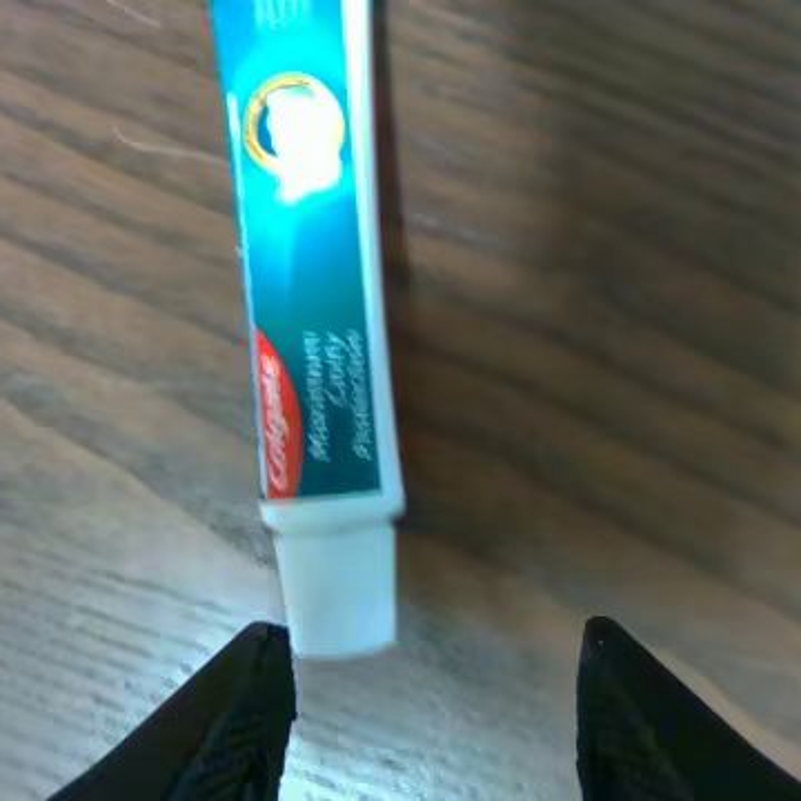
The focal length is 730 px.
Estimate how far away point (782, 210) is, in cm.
12.3
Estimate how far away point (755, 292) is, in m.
0.12
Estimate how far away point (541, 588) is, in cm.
12.3
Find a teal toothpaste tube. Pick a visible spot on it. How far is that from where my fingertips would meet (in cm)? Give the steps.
Where the fingertips would meet: at (408, 658), depth ~ 9.5 cm
Teal toothpaste tube: at (292, 43), depth ~ 10.6 cm
Ahead = object depth - fingertip depth = 10.6 - 9.5 = 1.1 cm
Right of the fingertips ~ -1.7 cm
Down from the fingertips ~ -8.7 cm
Distance = sqrt(ahead**2 + right**2 + down**2) = sqrt(1.1**2 + (-1.7)**2 + (-8.7)**2) = 8.9 cm
